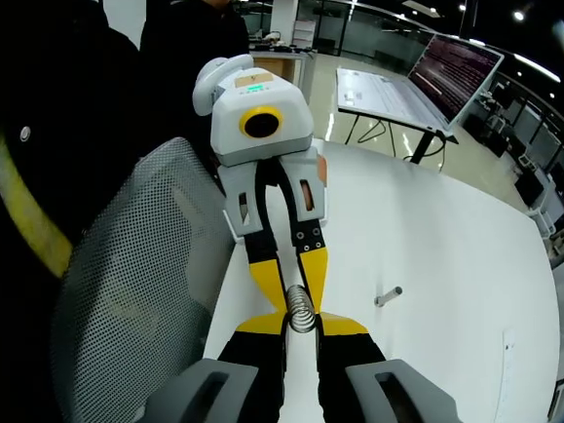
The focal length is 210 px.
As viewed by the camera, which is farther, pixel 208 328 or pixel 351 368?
pixel 208 328

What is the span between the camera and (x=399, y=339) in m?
0.22

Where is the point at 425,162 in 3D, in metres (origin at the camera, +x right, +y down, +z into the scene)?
(1.609, -0.592, 1.891)

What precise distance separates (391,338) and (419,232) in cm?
21.4

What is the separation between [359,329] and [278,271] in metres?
0.07

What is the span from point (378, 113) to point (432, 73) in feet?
0.95

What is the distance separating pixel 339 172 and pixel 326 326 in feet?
1.24

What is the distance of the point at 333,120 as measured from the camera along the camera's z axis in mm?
2259

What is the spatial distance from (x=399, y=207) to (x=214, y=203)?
346 mm

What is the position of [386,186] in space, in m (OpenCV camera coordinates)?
(0.225, -0.057, 0.406)

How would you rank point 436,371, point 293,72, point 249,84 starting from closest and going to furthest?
point 249,84 < point 436,371 < point 293,72

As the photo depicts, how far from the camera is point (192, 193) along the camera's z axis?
24.9 cm

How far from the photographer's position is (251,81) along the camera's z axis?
0.12 meters

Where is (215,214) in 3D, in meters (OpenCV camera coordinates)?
(-0.098, 0.004, 0.294)

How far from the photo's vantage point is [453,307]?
235mm

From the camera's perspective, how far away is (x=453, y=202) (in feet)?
1.29

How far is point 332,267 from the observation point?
0.953 feet

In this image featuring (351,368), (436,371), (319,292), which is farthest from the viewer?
(436,371)

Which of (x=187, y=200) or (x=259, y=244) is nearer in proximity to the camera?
(x=259, y=244)

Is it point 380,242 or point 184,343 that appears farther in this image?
point 380,242

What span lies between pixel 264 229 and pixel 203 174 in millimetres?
154

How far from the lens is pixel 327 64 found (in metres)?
4.25

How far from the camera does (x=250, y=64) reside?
0.451 feet
